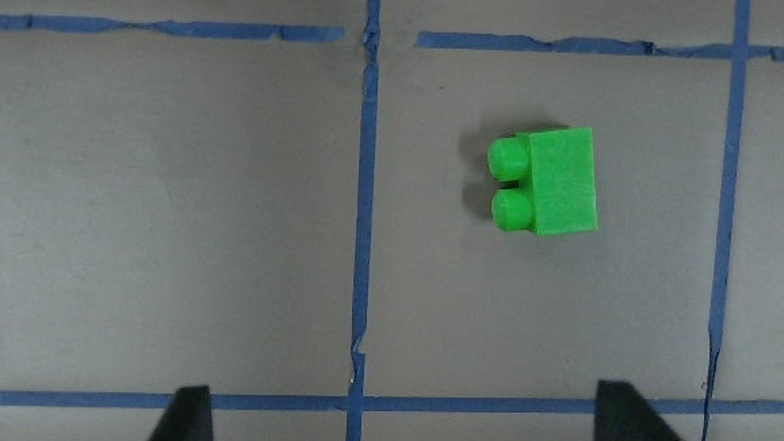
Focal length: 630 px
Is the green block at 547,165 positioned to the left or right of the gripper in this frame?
Right.
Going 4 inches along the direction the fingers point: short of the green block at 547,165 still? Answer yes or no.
Yes.
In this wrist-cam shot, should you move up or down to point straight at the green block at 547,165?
Up.
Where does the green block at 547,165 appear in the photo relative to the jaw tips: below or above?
Above.
